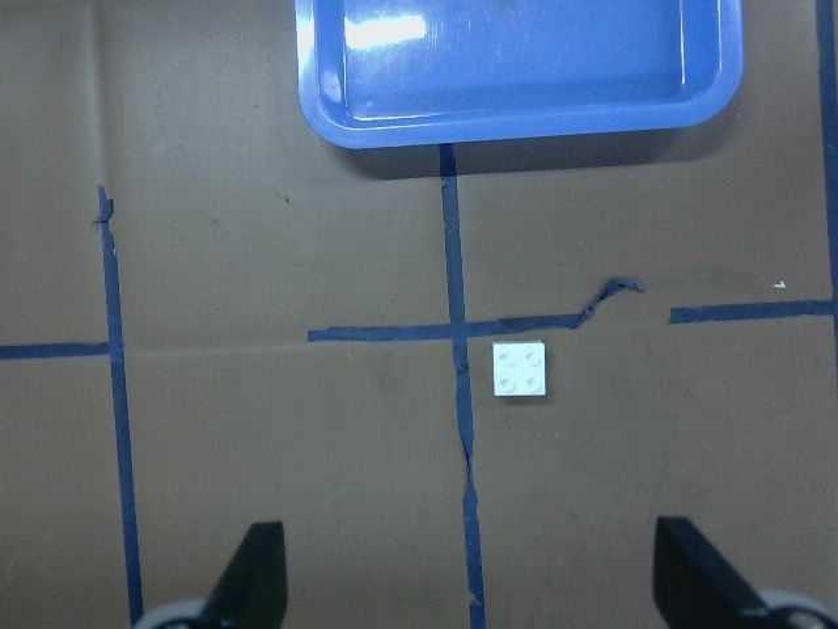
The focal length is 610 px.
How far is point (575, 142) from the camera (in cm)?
39.0
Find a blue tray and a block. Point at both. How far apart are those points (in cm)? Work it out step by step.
Blue tray: pixel (397, 72), depth ≈ 40.0 cm
Block: pixel (519, 361), depth ≈ 37.8 cm
Gap across the image ≈ 20.4 cm
Depth gap = 40.0 − 37.8 = 2.2 cm
Total distance = √(gap across the image² + depth gap²) = √(20.4² + 2.2²) = 20.5 cm
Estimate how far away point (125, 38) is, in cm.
41.8
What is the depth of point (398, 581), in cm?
40.9
